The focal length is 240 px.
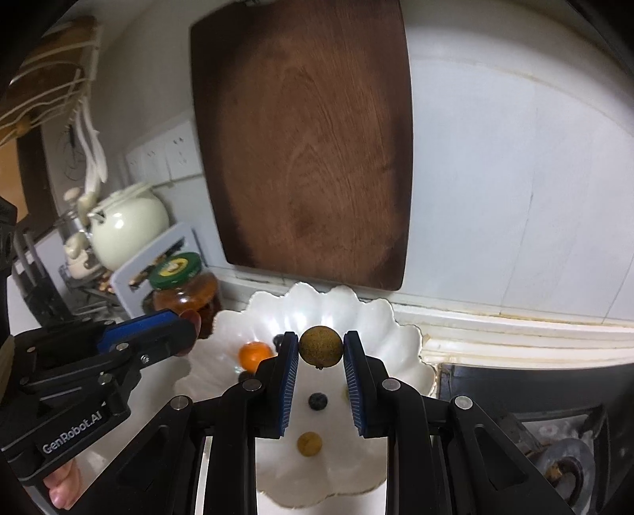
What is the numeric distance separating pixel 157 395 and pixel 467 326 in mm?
472

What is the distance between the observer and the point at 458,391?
0.24m

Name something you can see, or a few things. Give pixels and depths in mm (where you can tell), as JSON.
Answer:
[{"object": "blueberry", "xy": [318, 400], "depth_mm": 250}, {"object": "stove burner", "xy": [563, 464]}, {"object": "round brown-yellow fruit", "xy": [320, 347], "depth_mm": 116}, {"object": "small brown fruit", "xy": [309, 444], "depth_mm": 201}]

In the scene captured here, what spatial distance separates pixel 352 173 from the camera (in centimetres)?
22.8

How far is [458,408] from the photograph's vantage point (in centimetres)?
6.2

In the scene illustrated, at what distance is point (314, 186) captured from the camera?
0.25 meters

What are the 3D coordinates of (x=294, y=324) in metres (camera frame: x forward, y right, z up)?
(0.347, -0.038, -0.076)

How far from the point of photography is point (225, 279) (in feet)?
1.44

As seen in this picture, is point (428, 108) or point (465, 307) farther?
point (465, 307)

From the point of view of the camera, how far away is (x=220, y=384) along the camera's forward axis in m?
0.27

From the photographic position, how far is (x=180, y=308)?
277 millimetres

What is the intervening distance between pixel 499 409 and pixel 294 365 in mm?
286

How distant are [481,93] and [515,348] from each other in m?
0.35

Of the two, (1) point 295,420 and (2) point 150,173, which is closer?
(1) point 295,420

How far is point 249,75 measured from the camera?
197 millimetres

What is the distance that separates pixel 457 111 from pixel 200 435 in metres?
0.30

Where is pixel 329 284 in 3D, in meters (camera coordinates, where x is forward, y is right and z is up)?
(0.358, 0.013, -0.018)

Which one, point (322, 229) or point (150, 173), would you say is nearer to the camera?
point (322, 229)
